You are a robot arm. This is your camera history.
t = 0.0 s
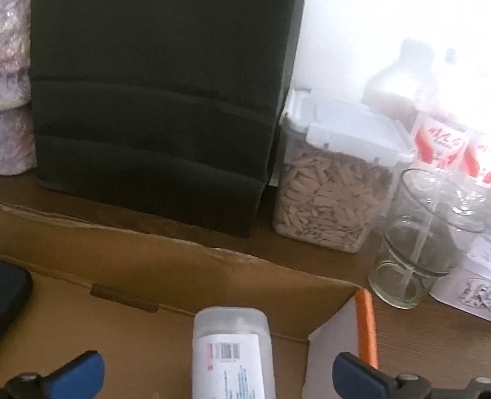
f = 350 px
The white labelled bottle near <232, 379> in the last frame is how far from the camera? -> 6.0 inches
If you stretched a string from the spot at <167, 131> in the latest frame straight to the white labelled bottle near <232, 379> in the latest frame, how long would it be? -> 8.8 inches
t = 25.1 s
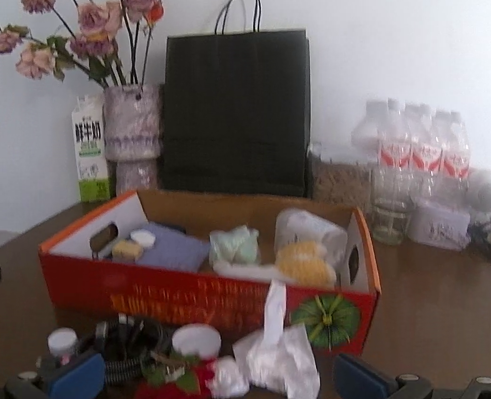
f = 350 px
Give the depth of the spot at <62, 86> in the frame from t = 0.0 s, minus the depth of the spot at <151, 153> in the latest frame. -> -13.6 inches
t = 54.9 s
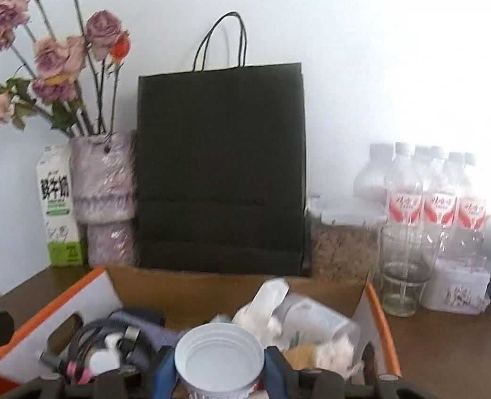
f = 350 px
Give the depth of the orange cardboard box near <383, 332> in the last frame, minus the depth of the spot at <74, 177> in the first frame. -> -3.3 inches
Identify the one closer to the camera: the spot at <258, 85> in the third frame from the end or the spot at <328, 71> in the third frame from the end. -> the spot at <258, 85> in the third frame from the end
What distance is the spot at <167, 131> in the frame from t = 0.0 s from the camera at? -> 12.2 inches
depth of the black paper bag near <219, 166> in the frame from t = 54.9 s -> 19.8 inches
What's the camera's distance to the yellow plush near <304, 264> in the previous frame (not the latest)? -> 12.6 inches
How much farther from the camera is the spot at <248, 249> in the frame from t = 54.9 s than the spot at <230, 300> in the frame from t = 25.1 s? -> 9.1 inches
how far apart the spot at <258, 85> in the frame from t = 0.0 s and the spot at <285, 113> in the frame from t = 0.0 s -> 1.6 inches
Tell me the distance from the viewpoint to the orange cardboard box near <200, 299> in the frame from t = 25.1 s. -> 11.2 inches
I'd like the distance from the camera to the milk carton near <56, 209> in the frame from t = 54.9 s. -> 23.1 inches
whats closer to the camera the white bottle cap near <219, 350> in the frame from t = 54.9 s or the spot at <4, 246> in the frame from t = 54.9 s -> the white bottle cap near <219, 350> in the frame from t = 54.9 s
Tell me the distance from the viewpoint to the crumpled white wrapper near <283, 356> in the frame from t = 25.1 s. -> 9.5 inches
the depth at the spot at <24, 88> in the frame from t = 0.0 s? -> 12.8 inches
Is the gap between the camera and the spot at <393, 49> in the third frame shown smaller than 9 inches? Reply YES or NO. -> NO
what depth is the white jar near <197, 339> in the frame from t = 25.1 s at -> 10.9 inches
